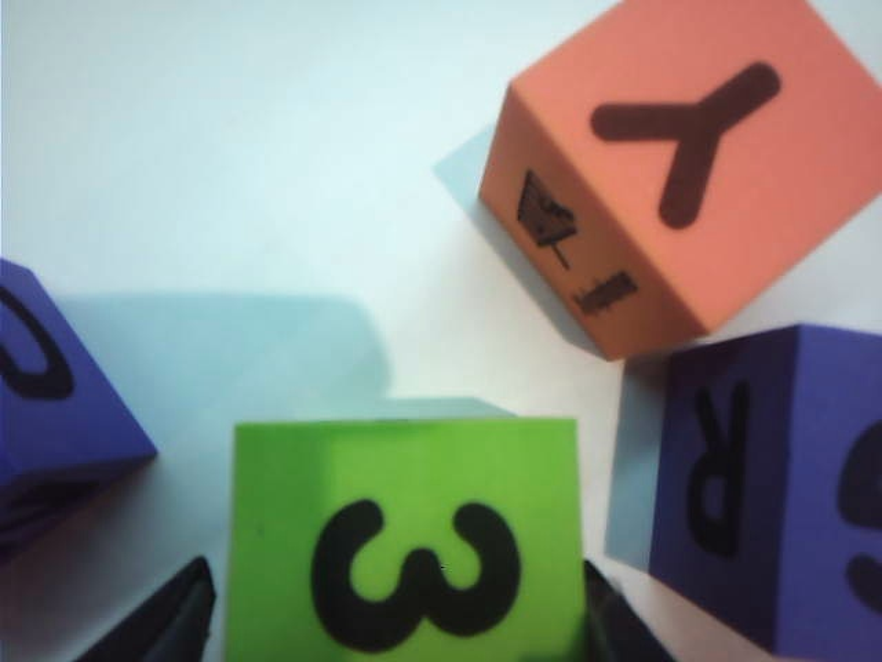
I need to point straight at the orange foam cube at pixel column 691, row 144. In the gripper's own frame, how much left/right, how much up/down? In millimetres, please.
It's 46 millimetres right and 57 millimetres up.
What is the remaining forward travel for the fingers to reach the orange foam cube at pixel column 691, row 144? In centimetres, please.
3.7 centimetres or so.
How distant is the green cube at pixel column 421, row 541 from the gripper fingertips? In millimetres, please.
I estimate 11 millimetres.
